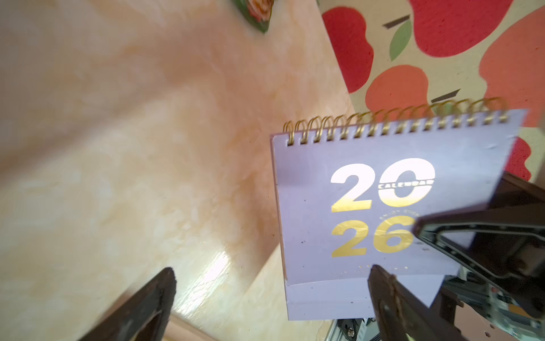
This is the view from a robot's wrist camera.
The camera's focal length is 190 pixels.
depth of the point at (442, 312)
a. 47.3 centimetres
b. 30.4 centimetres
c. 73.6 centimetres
b.
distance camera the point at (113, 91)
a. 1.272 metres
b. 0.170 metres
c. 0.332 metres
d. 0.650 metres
b.
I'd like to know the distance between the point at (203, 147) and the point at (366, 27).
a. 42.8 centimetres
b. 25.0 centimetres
a.
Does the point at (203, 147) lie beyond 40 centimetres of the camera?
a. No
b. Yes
a.
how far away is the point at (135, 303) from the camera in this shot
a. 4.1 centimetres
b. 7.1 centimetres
b.
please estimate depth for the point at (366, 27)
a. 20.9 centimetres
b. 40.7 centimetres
b.
